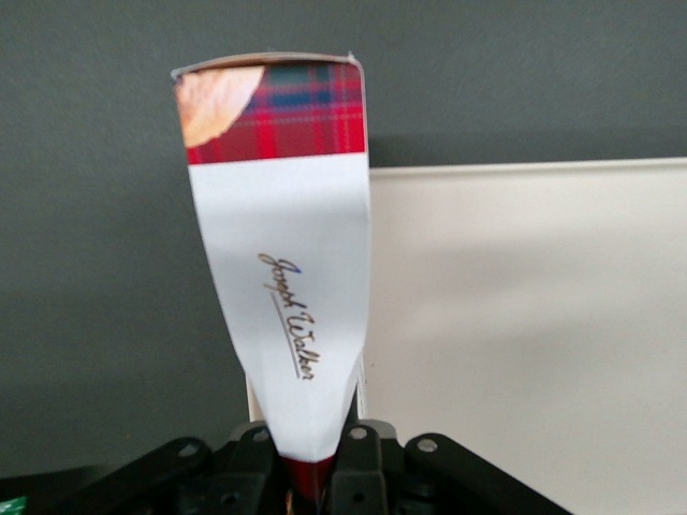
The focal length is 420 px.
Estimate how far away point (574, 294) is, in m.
0.26
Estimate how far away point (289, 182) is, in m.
0.10
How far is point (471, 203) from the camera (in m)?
0.25
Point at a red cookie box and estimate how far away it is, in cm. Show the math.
Position in the image: (280, 258)
Edge pixels: (264, 54), (332, 461)
Span in the image = sqrt((332 - 264)^2 + (461 - 54)^2) = 413 px
Real span ≈ 9.8 cm
Depth = focal length * real span / span in the image = 420 * 9.8 / 413 = 10.0 cm
